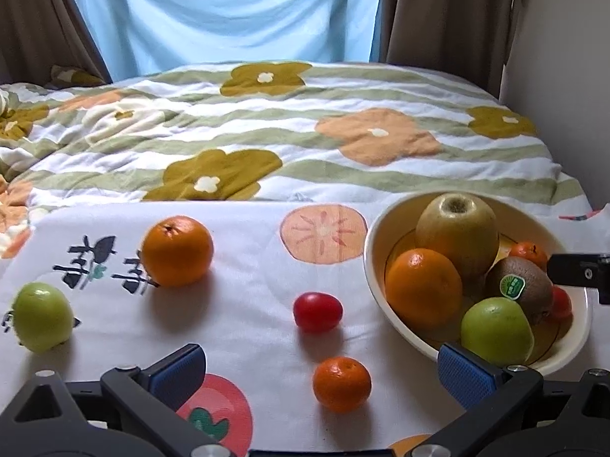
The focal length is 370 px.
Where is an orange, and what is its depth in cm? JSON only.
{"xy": [178, 246], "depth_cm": 27.4}
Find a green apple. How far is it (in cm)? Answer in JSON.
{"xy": [42, 312], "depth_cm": 22.3}
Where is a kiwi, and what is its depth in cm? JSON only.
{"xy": [518, 280], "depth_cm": 25.3}
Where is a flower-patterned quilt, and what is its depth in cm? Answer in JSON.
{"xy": [259, 131], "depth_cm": 82.2}
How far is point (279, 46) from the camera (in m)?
1.372
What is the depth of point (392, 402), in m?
0.236
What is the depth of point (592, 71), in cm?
74.4
